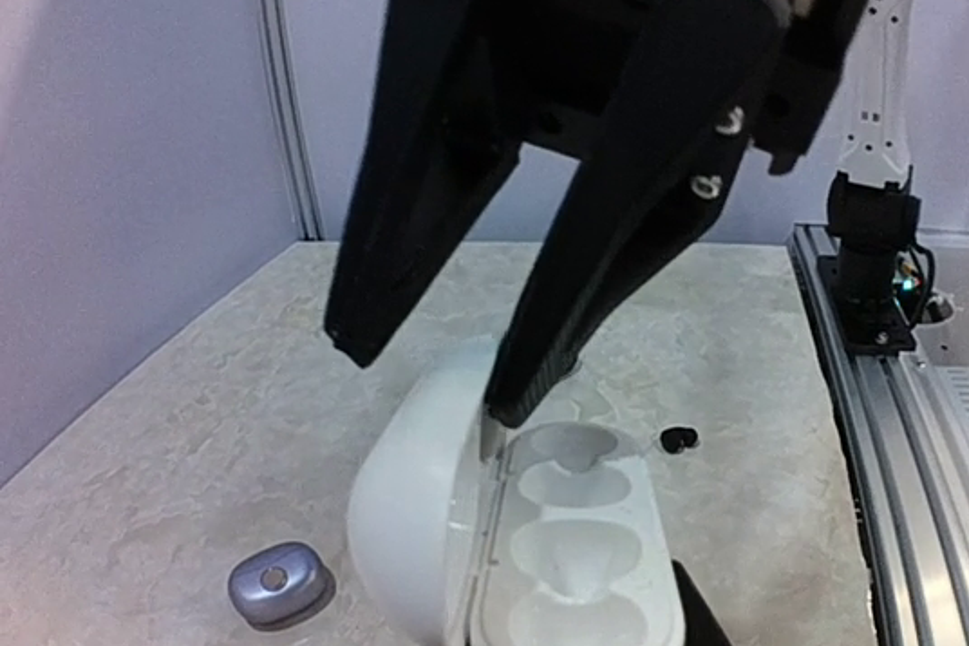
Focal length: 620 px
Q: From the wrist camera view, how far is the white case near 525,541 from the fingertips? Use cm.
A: Right now, the white case near 525,541 is 2.6 centimetres from the gripper tips.
